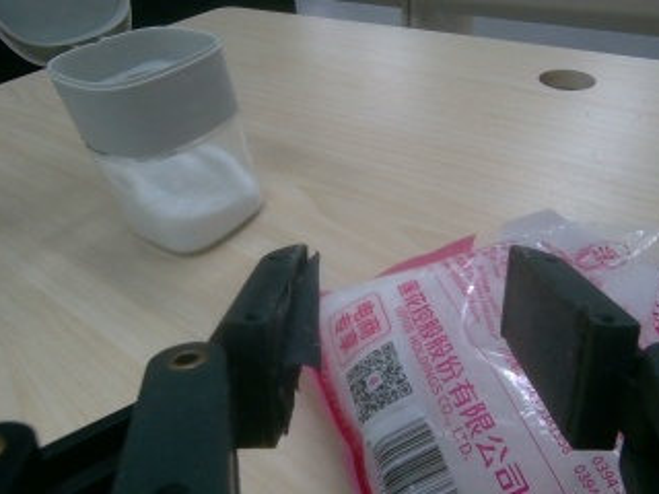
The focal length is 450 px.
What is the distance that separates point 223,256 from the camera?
0.267 m

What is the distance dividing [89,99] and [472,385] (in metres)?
0.202

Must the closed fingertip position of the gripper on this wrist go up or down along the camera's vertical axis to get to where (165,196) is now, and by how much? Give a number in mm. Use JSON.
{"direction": "up", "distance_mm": 34}

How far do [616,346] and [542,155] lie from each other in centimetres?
27.7

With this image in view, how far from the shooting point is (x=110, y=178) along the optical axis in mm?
254

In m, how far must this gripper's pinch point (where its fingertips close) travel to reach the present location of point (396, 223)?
0.162

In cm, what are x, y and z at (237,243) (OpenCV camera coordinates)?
(-5.4, -0.2, 27.4)

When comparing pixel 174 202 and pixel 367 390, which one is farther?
pixel 174 202

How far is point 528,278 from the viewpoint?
0.290ft

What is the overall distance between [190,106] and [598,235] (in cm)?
19.5

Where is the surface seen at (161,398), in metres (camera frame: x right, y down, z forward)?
(-0.021, 0.020, 0.059)

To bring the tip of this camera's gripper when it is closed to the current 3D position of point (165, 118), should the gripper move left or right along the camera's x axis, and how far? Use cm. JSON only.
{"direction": "left", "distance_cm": 9.5}

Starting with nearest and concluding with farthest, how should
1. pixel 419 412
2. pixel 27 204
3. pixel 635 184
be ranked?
pixel 419 412 < pixel 635 184 < pixel 27 204

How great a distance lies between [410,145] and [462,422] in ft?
0.829

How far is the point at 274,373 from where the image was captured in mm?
71

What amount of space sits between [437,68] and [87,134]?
33.9cm

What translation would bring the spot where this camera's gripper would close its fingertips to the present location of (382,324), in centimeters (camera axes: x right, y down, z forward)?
(0.1, 2.1, 4.7)

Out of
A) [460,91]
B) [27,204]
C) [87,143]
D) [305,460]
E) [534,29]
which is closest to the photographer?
[305,460]

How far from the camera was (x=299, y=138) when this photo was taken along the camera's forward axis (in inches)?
14.41

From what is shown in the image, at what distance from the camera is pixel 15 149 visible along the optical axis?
1.347 feet

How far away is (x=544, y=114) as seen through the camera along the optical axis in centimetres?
35.3

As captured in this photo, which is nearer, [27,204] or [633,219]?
[633,219]

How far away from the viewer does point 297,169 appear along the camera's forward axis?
330 millimetres

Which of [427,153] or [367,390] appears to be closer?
[367,390]

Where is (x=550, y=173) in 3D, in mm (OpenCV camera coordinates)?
(150, -49, 291)

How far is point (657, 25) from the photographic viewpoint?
4.315ft

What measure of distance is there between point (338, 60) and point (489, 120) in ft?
0.680
